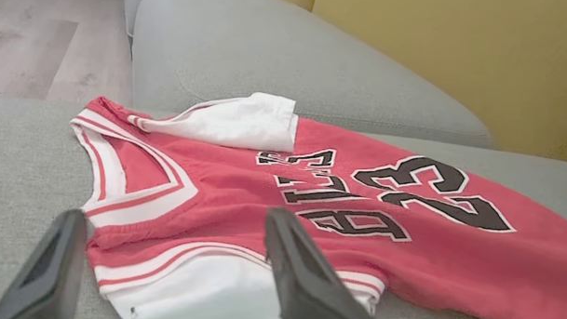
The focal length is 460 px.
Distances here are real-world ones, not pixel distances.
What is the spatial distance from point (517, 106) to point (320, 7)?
3.096 ft

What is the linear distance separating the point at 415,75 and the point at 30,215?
0.863 metres

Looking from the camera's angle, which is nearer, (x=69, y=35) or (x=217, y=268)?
(x=217, y=268)

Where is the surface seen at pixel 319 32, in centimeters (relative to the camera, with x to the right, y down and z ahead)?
(7.9, -30.0, 113.6)

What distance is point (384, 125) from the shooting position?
74.3 centimetres

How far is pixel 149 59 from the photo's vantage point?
0.925m

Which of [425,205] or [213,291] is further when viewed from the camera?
[425,205]

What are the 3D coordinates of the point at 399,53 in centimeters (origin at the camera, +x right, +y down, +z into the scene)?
(26.7, -25.1, 118.6)

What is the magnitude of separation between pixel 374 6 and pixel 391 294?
1.171 meters

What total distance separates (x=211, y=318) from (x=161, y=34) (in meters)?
0.842

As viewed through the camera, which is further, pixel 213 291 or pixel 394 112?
pixel 394 112

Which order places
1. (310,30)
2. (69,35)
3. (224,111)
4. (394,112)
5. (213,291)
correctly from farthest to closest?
(69,35) > (310,30) > (394,112) > (224,111) > (213,291)

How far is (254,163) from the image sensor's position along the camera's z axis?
0.350m

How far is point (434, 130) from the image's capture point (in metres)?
0.773

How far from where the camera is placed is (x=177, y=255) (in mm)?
225

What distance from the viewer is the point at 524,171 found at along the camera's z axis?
0.546m

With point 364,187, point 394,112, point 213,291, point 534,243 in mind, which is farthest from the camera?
point 394,112

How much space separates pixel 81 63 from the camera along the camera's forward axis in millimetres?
1622

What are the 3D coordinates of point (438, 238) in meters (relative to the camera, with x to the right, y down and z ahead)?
(0.094, 0.050, 0.310)

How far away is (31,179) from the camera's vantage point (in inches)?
10.78

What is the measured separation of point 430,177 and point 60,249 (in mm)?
335

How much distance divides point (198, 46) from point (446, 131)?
42.9 cm

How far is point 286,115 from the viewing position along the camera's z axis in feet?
1.414
